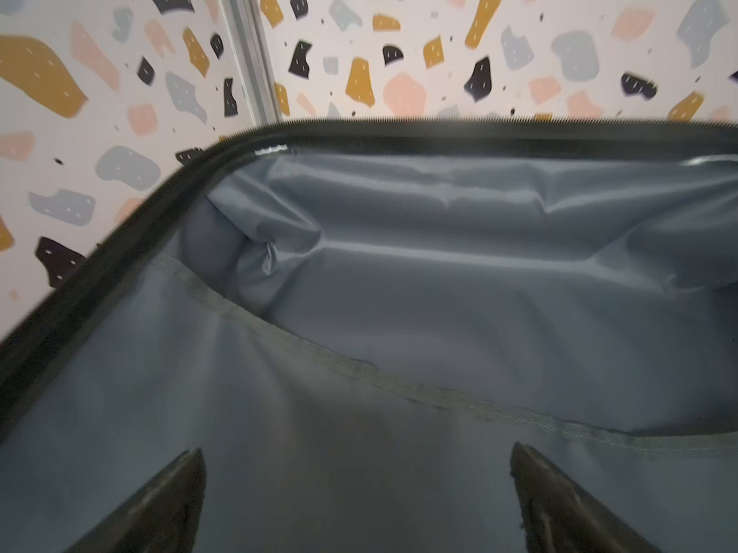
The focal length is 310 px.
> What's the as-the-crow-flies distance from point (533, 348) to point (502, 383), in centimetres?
Approximately 4.1 cm
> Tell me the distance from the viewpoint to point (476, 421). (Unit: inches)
Approximately 8.1 in
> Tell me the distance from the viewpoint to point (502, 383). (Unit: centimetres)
Approximately 22.2 cm
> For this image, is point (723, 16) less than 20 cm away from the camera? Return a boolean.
False
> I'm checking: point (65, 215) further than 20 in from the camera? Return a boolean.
False
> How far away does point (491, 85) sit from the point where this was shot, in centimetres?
Approximately 39.4 cm
